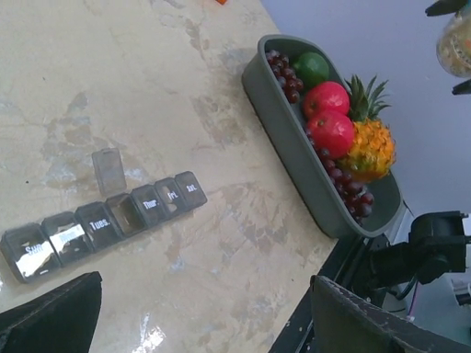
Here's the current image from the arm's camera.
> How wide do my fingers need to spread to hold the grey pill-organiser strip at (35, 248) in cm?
3.9
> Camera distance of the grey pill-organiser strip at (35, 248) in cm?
25.5
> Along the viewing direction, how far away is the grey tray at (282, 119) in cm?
51.7
